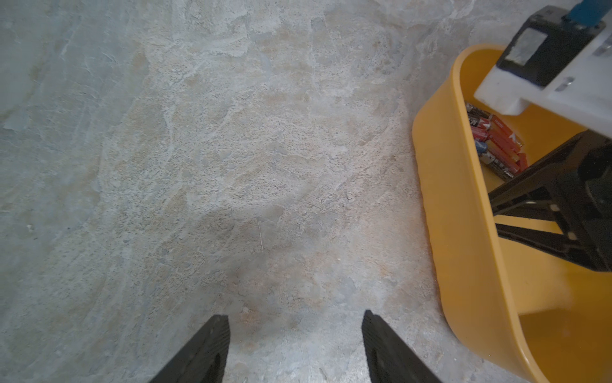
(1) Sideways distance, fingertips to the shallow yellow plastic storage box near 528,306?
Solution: 20.6 cm right to line up with the shallow yellow plastic storage box near 528,306.
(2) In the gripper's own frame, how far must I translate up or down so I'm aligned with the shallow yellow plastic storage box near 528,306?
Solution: The up/down move of the end effector in its own frame that lines it up with the shallow yellow plastic storage box near 528,306 is 8.0 cm down.
